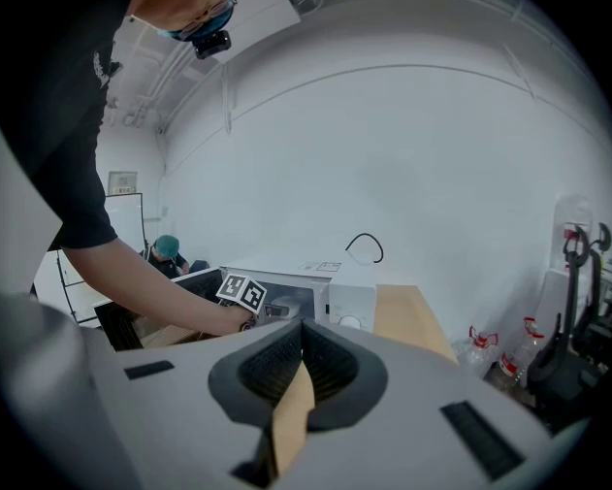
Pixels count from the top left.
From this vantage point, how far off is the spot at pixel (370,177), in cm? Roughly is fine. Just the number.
68
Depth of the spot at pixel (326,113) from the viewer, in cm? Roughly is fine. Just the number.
69
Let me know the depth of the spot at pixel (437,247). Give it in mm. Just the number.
599
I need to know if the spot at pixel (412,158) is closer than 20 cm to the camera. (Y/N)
N.
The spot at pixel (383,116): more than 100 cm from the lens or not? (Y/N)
N.
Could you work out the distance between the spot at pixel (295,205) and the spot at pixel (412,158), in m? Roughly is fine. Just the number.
0.69
